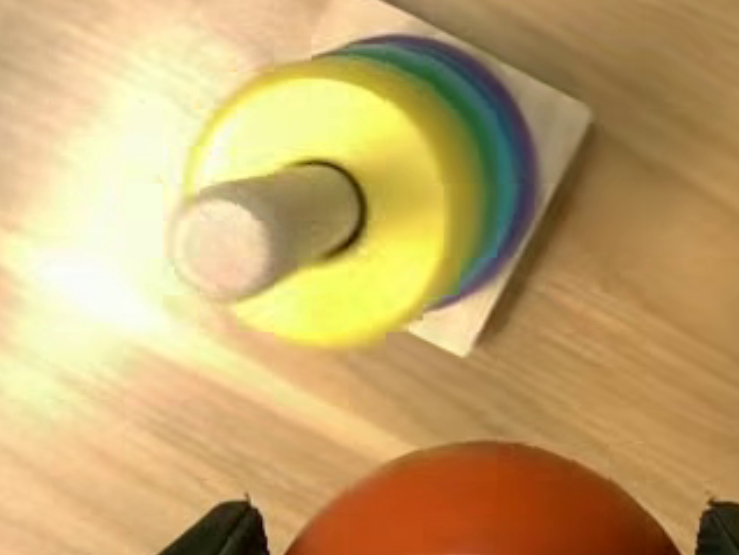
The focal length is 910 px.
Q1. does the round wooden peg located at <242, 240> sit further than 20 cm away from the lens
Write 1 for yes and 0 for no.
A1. 0

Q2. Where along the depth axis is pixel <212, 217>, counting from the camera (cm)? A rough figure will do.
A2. That's 10 cm.

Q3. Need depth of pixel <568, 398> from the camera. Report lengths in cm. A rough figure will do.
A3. 29 cm from the camera.

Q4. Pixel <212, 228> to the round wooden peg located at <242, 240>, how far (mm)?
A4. That's roughly 4 mm.

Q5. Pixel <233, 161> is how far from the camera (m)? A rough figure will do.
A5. Close to 0.17 m.

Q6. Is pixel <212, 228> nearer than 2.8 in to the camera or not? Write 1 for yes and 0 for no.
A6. 0

